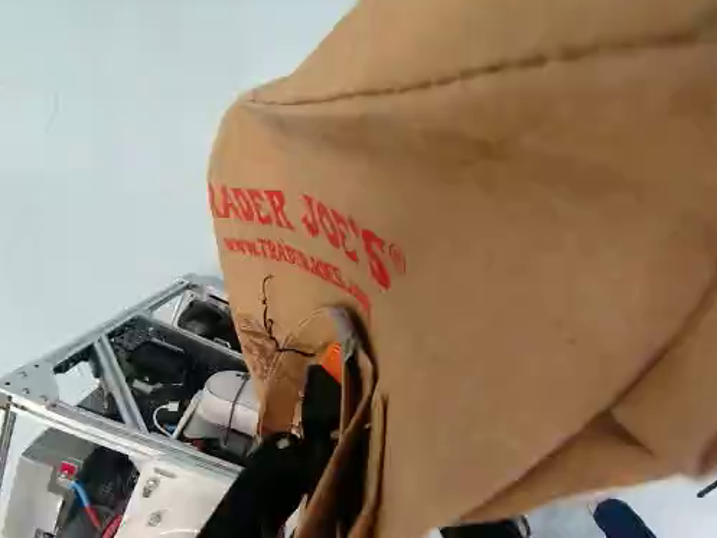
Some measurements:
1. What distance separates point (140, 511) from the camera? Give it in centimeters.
Roughly 36.8 centimeters from the viewpoint.
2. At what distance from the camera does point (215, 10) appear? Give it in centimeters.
Depth: 77.5 centimeters.
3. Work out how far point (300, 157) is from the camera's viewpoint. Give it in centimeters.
Depth: 14.6 centimeters.
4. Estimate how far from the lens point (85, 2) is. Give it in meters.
Roughly 0.761 meters.
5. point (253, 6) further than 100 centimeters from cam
no
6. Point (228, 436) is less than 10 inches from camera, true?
no
